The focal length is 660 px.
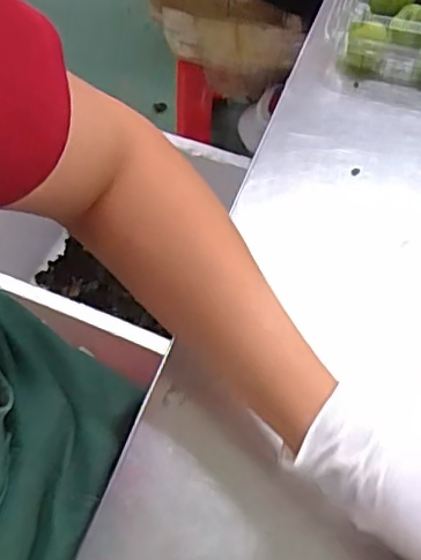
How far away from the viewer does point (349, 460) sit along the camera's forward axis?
1.048 feet

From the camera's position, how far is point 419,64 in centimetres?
54.0

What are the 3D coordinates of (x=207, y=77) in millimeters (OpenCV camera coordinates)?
(-5, -352, 1134)

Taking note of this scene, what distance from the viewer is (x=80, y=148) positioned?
36.5 cm

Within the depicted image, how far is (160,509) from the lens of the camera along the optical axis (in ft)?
1.334

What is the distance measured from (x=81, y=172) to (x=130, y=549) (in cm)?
22.1

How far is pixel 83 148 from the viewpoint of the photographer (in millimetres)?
365

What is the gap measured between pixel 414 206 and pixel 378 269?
61 millimetres

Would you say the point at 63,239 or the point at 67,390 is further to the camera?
the point at 63,239

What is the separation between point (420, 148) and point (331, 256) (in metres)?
0.117

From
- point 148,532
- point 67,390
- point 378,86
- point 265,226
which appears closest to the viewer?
point 148,532

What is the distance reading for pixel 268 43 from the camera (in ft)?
3.440

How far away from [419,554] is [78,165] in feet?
0.869

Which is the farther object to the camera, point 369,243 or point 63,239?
point 63,239

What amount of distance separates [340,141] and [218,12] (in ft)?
1.855

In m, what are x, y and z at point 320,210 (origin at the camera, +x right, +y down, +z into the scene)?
(0.085, -0.054, 0.510)

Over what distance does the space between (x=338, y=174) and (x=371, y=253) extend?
71 mm

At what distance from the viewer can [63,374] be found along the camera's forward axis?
47.0 cm

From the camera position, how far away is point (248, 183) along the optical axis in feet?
1.703

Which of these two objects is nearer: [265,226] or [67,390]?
[67,390]

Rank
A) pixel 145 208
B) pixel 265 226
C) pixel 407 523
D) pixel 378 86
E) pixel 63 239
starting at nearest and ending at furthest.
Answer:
pixel 407 523, pixel 145 208, pixel 265 226, pixel 378 86, pixel 63 239

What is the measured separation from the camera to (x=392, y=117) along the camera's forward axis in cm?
54.4

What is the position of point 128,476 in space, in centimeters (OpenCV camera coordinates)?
(-5.1, 12.1, 41.8)
